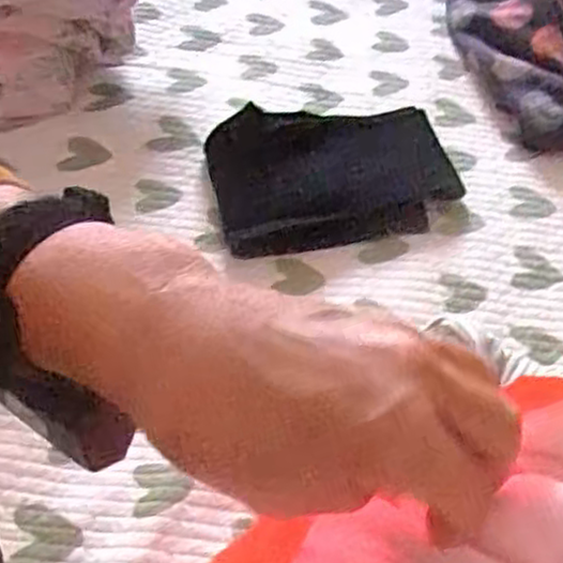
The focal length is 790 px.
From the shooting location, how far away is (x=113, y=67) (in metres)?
0.871

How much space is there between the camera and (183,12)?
0.957 m

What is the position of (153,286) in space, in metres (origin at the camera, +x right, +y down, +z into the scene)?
(-0.041, 0.001, 0.255)

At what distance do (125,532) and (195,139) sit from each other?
407 millimetres

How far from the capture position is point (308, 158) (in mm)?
782

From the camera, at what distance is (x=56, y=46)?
812mm

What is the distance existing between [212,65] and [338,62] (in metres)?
0.150

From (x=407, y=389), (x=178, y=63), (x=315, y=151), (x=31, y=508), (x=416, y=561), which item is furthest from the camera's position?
(x=178, y=63)

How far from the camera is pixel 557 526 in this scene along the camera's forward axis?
0.922ft

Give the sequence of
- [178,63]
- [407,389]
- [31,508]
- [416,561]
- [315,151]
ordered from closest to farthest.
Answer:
[407,389] → [416,561] → [31,508] → [315,151] → [178,63]

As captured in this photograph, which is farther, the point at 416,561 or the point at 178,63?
the point at 178,63

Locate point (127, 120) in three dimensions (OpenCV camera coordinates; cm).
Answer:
(-16.1, -16.9, 83.3)

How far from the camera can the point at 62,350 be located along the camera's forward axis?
10.03 inches

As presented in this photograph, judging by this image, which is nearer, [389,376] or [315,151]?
[389,376]

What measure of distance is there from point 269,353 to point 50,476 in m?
0.405

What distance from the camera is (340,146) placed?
0.789 meters

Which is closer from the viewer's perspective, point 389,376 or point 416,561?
point 389,376

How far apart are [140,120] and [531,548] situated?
0.653m

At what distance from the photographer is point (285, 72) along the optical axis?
912 millimetres

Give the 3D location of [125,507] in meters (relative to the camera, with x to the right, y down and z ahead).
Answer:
(-0.112, 0.163, 0.580)

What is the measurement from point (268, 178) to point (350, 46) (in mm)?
273

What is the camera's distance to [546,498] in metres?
0.285

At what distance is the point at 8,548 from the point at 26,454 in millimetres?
69
